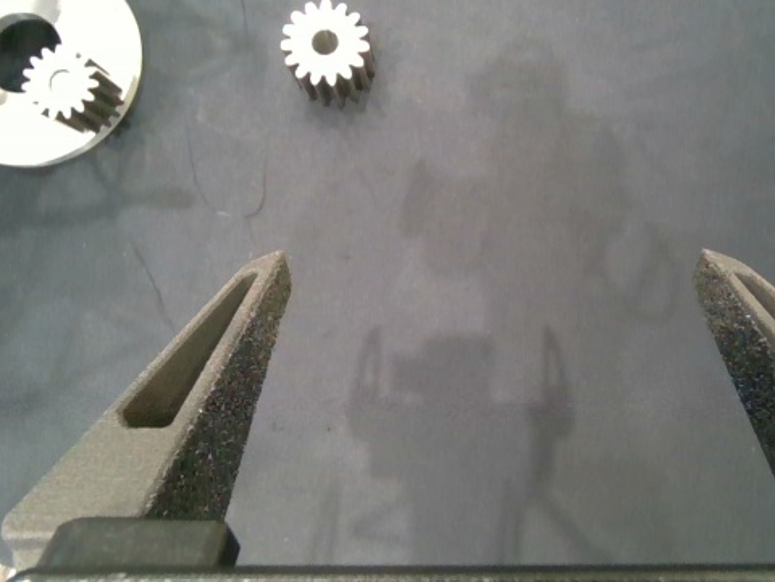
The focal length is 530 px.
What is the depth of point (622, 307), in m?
0.320
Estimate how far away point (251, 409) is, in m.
0.102
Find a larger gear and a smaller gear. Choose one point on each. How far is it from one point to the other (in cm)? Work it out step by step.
Larger gear: pixel (326, 46), depth ≈ 30.7 cm
Smaller gear: pixel (71, 89), depth ≈ 28.0 cm
Offset in the image plane ≈ 13.7 cm
Depth offset = 30.7 - 28.0 = 2.7 cm
Straight-line distance = sqrt(offset in the image plane^2 + depth offset^2) = sqrt(13.7^2 + 2.7^2) = 14.0 cm
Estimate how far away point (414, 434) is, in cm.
31.5
